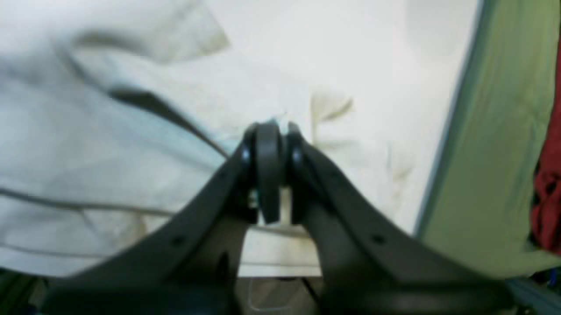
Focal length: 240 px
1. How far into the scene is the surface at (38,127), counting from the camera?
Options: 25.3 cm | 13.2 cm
13.2 cm
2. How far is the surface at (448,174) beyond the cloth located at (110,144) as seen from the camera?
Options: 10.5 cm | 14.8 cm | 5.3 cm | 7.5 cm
10.5 cm
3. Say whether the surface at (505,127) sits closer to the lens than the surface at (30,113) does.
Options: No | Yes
No
